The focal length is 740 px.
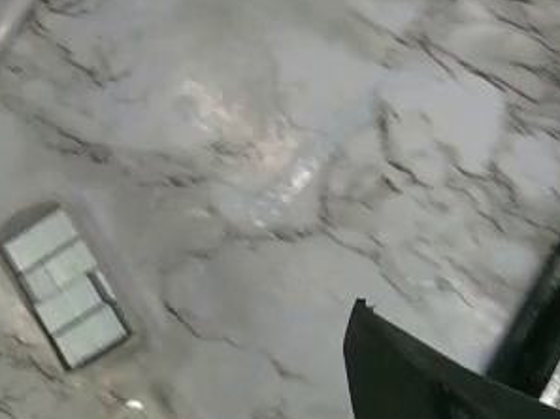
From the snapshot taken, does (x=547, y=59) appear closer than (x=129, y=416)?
No

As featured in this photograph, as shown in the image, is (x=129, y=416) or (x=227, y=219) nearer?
(x=129, y=416)

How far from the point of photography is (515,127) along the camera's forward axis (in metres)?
0.259

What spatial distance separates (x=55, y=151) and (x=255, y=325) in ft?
0.309

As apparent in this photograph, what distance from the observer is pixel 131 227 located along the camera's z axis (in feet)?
0.842

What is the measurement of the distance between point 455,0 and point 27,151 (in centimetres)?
15.7

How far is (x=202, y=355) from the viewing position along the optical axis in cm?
25.3

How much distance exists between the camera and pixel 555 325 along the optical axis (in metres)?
0.234

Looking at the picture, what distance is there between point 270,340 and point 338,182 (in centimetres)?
5.8

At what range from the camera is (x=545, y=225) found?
10.07 inches

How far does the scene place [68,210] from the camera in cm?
25.7

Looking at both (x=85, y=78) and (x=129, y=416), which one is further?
(x=85, y=78)

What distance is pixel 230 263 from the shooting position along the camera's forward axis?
10.06 inches

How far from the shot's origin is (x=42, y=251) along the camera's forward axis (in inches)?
9.93

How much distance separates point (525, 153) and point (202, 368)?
129mm

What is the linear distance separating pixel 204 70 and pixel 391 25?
65mm

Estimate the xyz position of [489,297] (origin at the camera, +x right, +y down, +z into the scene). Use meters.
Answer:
(0.067, 0.029, 0.254)

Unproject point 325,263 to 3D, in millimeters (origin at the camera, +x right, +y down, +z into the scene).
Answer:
(15, 18, 255)

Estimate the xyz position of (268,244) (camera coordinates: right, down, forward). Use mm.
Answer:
(-4, 12, 256)

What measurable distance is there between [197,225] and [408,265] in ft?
0.236

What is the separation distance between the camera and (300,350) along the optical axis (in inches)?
9.95
